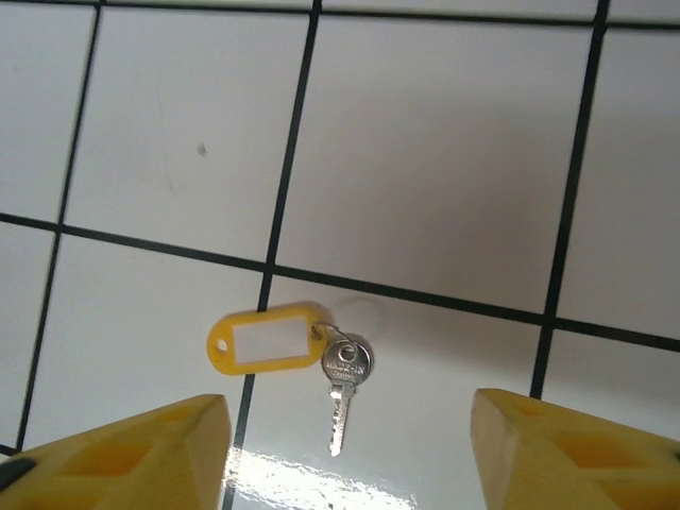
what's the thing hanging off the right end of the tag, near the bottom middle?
a silver key
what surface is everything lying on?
It's lying on white square tiles with dark grout lines.
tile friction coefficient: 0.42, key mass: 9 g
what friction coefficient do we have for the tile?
The tile friction coefficient is 0.42.
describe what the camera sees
A silver key on a ring with a yellow plastic tag lies on white tiles with dark grout lines, with yellow gripper fingers at the bottom corners.
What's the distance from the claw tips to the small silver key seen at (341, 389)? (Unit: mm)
59
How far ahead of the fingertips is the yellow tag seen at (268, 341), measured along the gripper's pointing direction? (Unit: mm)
59
